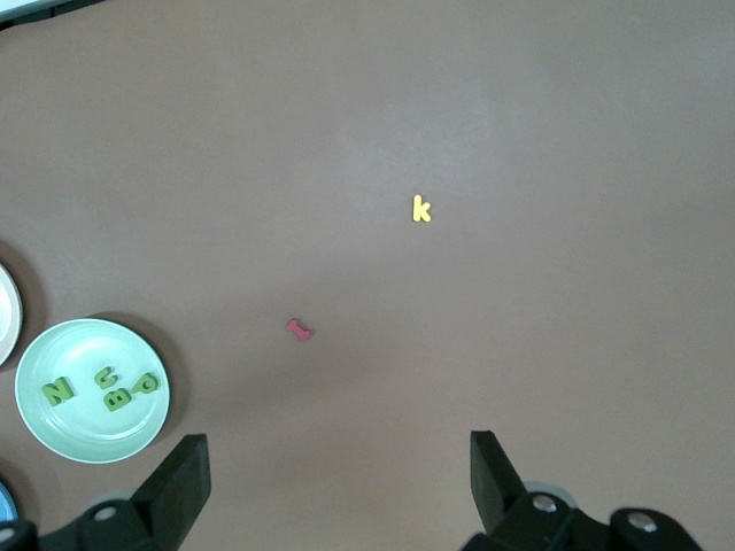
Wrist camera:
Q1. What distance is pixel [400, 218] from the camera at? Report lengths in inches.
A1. 23.0 inches.

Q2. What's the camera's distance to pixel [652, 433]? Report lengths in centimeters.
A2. 63.3 centimeters from the camera.

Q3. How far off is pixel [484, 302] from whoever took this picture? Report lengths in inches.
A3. It's roughly 23.7 inches from the lens.

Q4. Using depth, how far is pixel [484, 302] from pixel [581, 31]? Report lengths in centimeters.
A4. It's about 36.7 centimeters.

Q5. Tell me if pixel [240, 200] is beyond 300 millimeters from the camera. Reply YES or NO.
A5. YES.

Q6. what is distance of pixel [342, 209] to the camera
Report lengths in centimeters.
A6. It's about 58.1 centimeters away.

